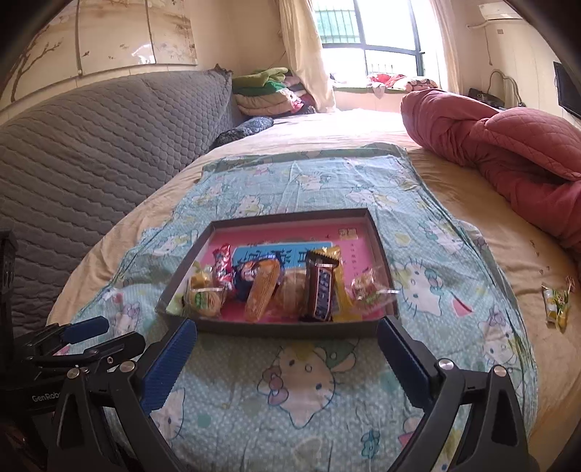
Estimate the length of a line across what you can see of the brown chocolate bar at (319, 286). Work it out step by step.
Physical span ≈ 3.1 cm
Edges: (305, 285), (333, 287)
Span in the image = √((333 − 305)² + (287 − 285)²) = 28 px
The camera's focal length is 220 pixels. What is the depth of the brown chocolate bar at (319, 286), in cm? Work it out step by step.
Depth = focal length × physical span / span in the image = 220 × 3.1 / 28 = 24.4 cm
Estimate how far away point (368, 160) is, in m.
0.617
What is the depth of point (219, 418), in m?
0.173
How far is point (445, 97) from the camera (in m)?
0.459
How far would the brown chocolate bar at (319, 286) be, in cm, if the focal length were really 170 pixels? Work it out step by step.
Depth = focal length × physical span / span in the image = 170 × 3.1 / 28 = 18.8 cm
